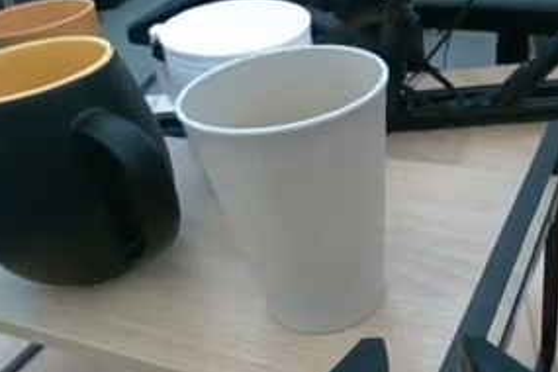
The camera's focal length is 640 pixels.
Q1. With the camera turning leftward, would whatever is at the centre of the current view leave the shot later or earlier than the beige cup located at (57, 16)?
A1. earlier

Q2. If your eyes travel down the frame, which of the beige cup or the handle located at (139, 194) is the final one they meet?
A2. the handle

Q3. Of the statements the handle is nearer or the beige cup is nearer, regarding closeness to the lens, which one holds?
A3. the handle is nearer

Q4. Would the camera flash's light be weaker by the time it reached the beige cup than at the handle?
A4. yes

